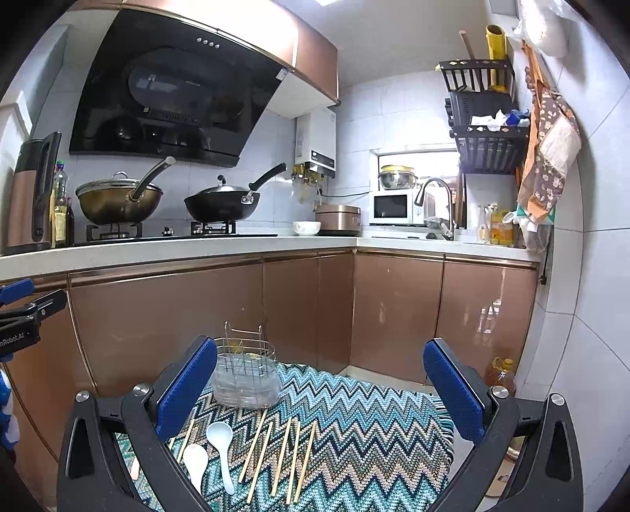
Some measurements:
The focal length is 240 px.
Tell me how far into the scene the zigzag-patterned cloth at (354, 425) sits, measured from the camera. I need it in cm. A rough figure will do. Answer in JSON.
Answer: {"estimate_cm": 39}
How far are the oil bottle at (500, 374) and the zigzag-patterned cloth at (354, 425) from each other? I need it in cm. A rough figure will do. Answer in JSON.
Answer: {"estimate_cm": 78}
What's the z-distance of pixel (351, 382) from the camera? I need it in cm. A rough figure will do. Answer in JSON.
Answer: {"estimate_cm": 55}
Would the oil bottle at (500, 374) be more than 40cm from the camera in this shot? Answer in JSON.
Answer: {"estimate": true}
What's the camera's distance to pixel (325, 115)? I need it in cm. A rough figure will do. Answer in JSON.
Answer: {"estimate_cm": 157}
